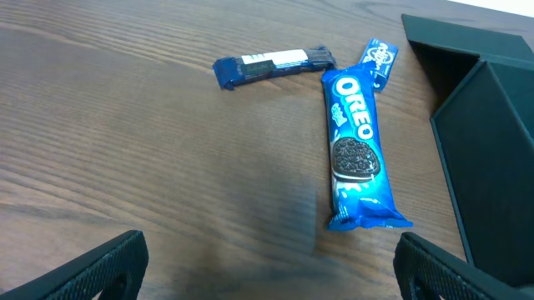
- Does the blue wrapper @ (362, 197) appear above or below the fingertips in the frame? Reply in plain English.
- In the frame, the blue wrapper @ (362, 197) is above the fingertips.
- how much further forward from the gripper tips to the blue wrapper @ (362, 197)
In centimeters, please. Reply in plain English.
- Looking down the gripper's axis, the fingertips are behind the blue wrapper @ (362, 197) by 8.7cm.
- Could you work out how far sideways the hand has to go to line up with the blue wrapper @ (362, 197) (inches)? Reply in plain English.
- The off-center distance of the blue wrapper @ (362, 197) from the gripper centerline is 2.6in to the right.
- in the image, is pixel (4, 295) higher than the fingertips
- No.
